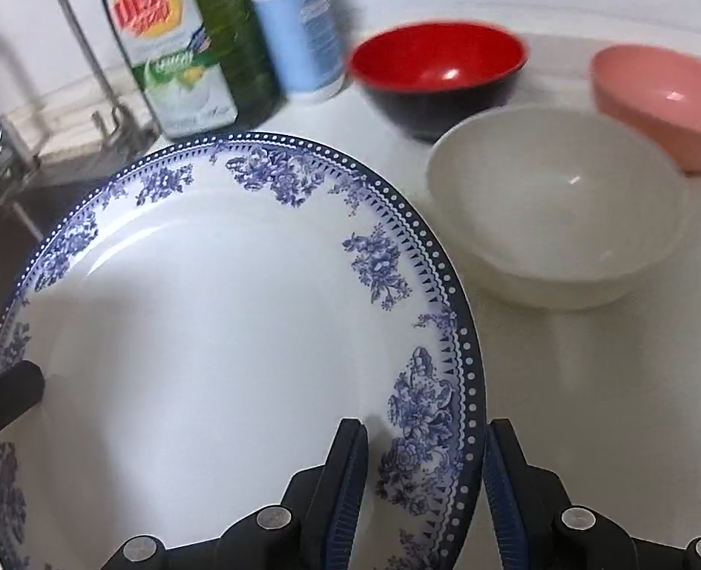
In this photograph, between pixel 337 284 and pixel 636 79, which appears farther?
pixel 636 79

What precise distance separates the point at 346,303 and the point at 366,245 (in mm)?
19

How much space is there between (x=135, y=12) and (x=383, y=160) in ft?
0.714

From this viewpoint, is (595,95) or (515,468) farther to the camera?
(595,95)

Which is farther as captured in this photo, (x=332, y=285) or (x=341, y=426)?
(x=332, y=285)

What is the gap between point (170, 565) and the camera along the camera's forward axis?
0.227ft

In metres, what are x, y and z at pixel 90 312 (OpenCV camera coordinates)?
(-0.108, 0.009, 0.166)

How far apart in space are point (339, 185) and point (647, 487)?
0.162 metres

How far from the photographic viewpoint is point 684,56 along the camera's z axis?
23.5 cm

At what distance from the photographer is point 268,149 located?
16.2cm

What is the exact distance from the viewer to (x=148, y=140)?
42.4 cm

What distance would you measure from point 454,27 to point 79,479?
0.339m

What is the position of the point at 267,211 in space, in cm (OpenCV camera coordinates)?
(-3.0, -2.6, 16.2)

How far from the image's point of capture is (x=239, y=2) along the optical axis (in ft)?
0.949

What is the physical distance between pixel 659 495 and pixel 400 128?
24.9cm

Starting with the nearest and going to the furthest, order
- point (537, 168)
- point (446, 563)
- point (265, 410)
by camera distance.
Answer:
point (446, 563)
point (265, 410)
point (537, 168)

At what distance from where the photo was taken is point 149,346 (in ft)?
0.512

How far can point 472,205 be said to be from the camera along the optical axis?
0.223 meters

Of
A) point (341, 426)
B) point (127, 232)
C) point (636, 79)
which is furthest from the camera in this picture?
point (636, 79)

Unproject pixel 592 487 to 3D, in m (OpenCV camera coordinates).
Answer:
(0.090, 0.077, 0.143)

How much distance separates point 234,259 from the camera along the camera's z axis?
16.2 cm

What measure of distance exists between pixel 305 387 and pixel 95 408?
87mm

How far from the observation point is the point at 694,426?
14.3 centimetres
